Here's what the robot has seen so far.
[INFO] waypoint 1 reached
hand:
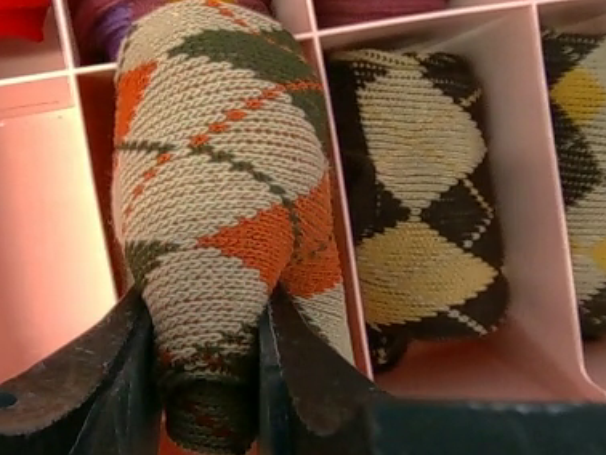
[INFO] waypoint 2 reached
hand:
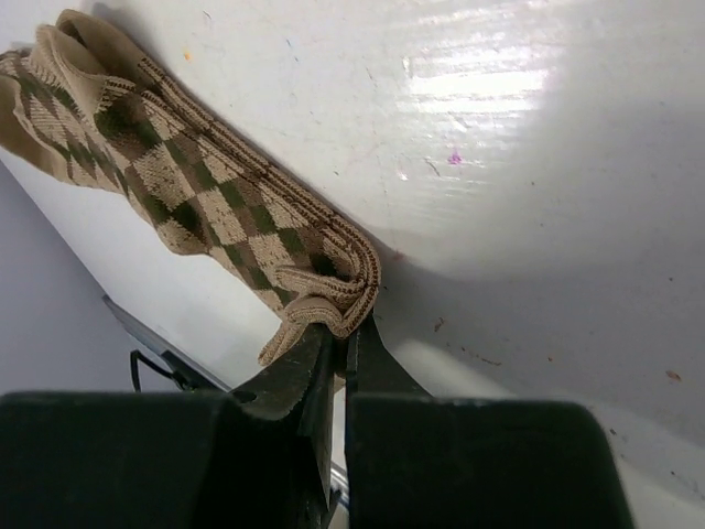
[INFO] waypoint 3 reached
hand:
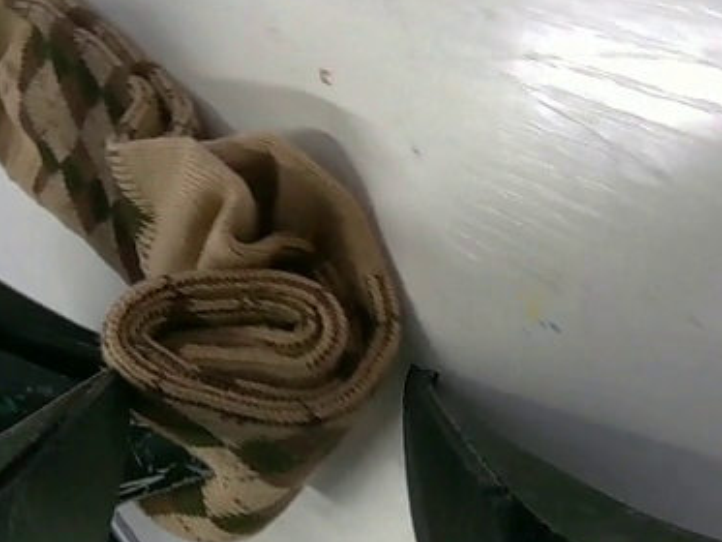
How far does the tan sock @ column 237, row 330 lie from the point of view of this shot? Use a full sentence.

The distance from the camera to the tan sock @ column 237, row 330 is 144mm.

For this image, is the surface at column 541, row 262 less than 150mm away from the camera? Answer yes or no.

yes

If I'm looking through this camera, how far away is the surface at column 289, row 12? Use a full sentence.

The z-distance from the camera to the surface at column 289, row 12 is 143mm.

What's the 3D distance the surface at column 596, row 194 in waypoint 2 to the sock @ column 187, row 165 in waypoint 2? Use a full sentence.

distance from the surface at column 596, row 194 in waypoint 2 to the sock @ column 187, row 165 in waypoint 2 is roughly 136mm

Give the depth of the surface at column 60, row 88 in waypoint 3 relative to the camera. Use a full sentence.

The camera's distance to the surface at column 60, row 88 in waypoint 3 comes out to 193mm.

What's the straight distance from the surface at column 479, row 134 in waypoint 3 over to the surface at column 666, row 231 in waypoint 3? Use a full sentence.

The real-world distance between the surface at column 479, row 134 in waypoint 3 and the surface at column 666, row 231 in waypoint 3 is approximately 32mm.

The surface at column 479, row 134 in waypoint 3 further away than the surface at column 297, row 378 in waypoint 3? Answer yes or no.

no

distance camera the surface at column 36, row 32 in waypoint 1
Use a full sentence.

The estimated depth of the surface at column 36, row 32 in waypoint 1 from the camera is 174mm.

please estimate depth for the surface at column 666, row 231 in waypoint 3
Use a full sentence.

The camera's distance to the surface at column 666, row 231 in waypoint 3 comes out to 99mm.

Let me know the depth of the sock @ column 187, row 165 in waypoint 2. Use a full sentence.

From the look of it, the sock @ column 187, row 165 in waypoint 2 is 160mm from the camera.

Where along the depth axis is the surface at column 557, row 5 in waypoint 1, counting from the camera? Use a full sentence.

From the look of it, the surface at column 557, row 5 in waypoint 1 is 174mm from the camera.

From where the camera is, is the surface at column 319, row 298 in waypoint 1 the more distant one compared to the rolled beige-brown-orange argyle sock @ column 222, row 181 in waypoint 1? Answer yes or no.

yes

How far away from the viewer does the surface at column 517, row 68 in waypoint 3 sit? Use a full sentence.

The camera's distance to the surface at column 517, row 68 in waypoint 3 comes out to 108mm.

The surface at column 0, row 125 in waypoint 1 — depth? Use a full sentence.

The surface at column 0, row 125 in waypoint 1 is at a depth of 193mm.

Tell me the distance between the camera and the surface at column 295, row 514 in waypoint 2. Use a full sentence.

Measured from the camera, the surface at column 295, row 514 in waypoint 2 is 68mm away.

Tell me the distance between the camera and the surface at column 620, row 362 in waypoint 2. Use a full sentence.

Along the camera's viewing axis, the surface at column 620, row 362 in waypoint 2 is 100mm out.

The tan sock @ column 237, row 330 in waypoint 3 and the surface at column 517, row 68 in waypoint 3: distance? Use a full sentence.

The tan sock @ column 237, row 330 in waypoint 3 and the surface at column 517, row 68 in waypoint 3 are 69mm apart.

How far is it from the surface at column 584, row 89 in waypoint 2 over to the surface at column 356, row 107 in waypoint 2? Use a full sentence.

The segment joining the surface at column 584, row 89 in waypoint 2 and the surface at column 356, row 107 in waypoint 2 has a length of 52mm.

